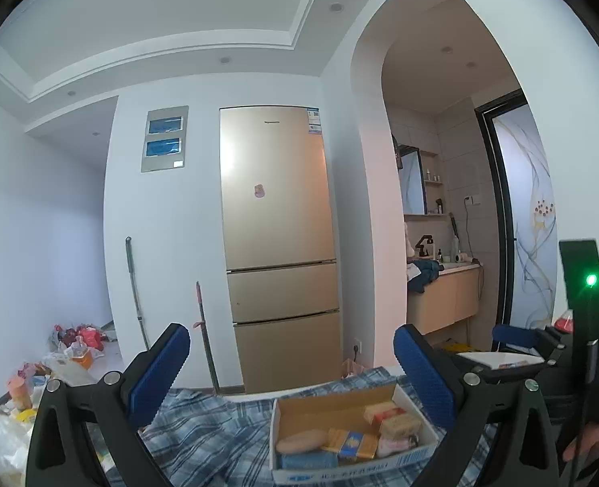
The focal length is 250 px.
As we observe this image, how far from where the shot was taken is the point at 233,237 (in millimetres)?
1068

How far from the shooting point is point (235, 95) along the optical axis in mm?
1574

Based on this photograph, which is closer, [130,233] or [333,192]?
[130,233]

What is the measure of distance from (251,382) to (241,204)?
0.860m

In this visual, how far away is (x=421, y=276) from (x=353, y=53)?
4.779ft

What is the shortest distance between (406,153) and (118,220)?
7.736ft

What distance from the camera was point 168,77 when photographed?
1430mm

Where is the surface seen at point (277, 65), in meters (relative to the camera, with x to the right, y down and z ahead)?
(-0.158, -1.394, 1.564)

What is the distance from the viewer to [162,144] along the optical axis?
1.434 m

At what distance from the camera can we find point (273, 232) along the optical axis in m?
1.111

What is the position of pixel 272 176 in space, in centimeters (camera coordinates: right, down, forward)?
(-12.4, -31.0, 111.4)

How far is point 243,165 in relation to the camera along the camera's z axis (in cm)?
108.2

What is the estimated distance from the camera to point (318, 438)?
27.2 cm

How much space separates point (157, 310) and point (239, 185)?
3.376 ft

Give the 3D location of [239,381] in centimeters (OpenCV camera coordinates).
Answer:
(-42.2, 97.4, 151.8)

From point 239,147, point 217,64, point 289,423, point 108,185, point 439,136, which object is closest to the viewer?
point 289,423

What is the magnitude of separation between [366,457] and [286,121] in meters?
1.288

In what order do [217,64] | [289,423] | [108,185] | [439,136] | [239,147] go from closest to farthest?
[289,423] → [239,147] → [108,185] → [217,64] → [439,136]

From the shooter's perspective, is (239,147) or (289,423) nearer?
(289,423)

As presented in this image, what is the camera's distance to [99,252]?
262.4 centimetres

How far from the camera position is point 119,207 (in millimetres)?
1354

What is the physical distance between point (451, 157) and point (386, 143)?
1096 mm

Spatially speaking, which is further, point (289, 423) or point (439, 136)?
point (439, 136)
